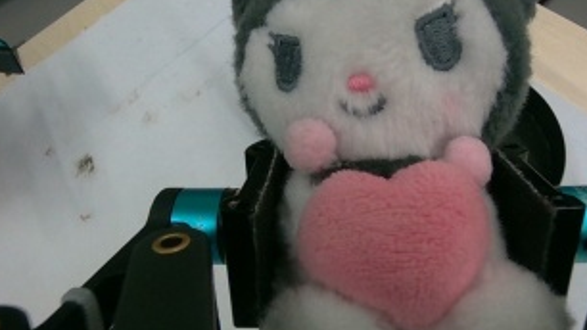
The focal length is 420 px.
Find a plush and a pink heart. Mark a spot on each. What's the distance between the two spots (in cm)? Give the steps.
Plush: pixel (384, 8), depth ≈ 7.5 cm
Pink heart: pixel (396, 233), depth ≈ 6.7 cm
Offset in the image plane ≈ 3.9 cm
Depth offset = 7.5 - 6.7 = 0.8 cm
Distance = sqrt(offset in the image plane^2 + depth offset^2) = sqrt(3.9^2 + 0.8^2) = 4.0 cm
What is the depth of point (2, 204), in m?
0.40
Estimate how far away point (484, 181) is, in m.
0.08
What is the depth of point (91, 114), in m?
0.43
